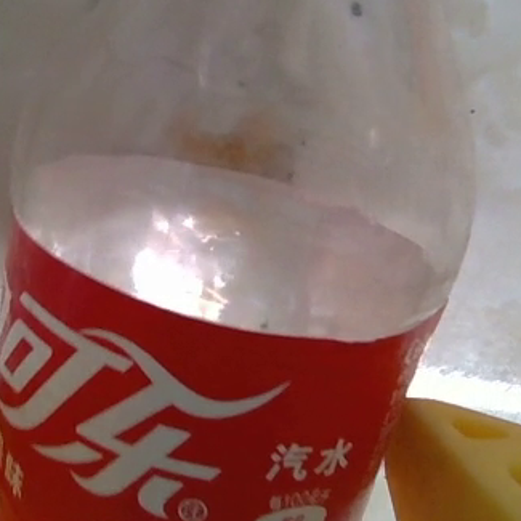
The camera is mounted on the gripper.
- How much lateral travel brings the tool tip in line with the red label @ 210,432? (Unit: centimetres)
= 0.2 right
